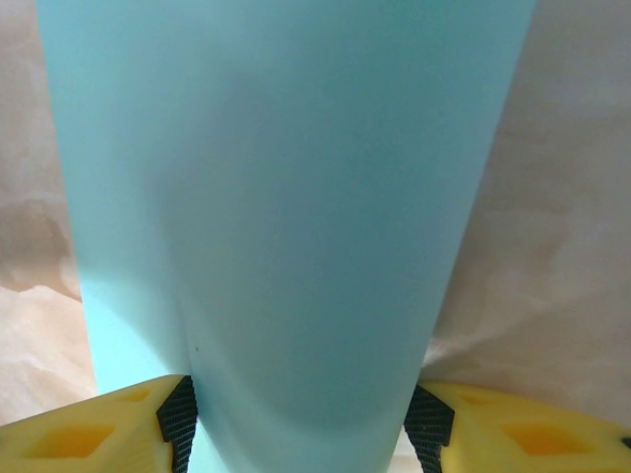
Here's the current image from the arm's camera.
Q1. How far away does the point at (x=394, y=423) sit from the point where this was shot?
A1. 3.6 in

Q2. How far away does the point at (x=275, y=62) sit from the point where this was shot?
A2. 2.6 in

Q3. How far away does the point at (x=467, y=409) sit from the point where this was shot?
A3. 2.9 in

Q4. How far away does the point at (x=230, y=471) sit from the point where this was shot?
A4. 4.3 in

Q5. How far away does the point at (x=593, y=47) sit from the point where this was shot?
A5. 2.2 in

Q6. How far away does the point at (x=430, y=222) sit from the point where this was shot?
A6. 2.8 in

